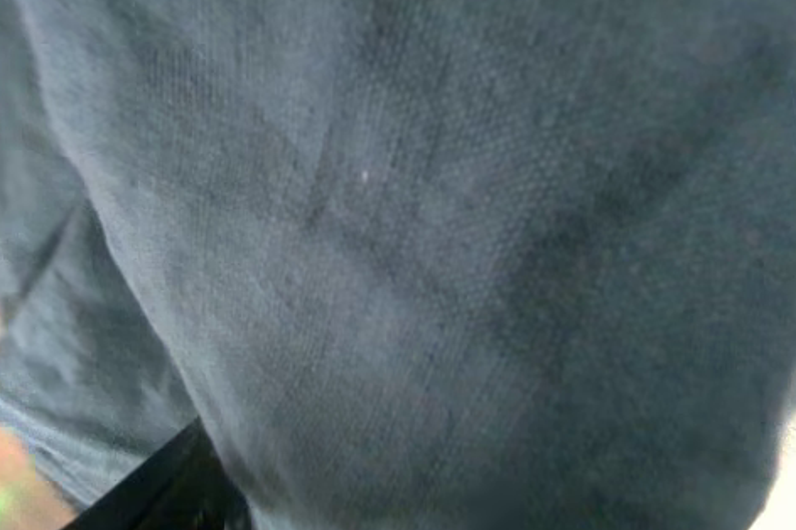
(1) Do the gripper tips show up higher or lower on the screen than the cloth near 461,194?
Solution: lower
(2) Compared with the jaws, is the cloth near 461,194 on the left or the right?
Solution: right
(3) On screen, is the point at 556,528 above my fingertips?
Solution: no
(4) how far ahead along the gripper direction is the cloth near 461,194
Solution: about 0.027 meters
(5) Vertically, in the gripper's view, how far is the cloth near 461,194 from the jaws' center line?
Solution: up: 0.036 meters
